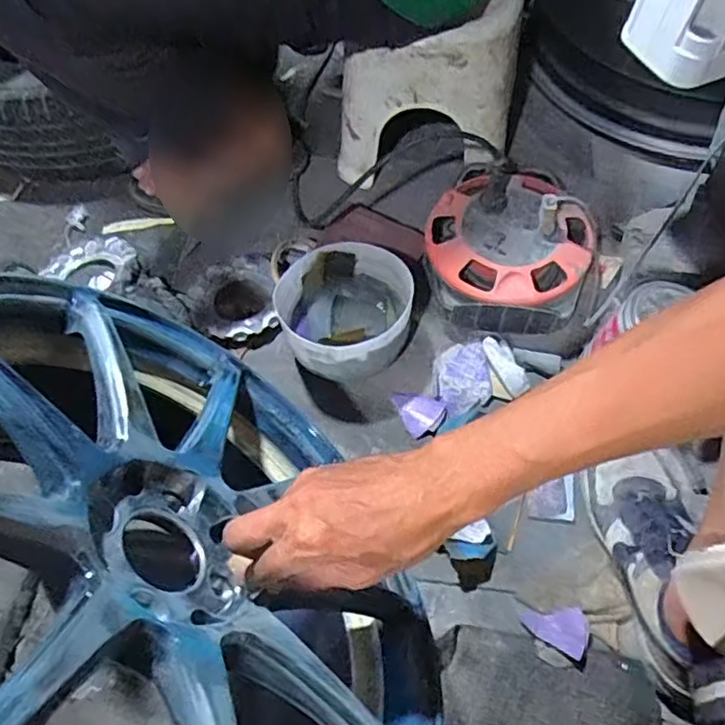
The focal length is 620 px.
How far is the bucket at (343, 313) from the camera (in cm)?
76.1
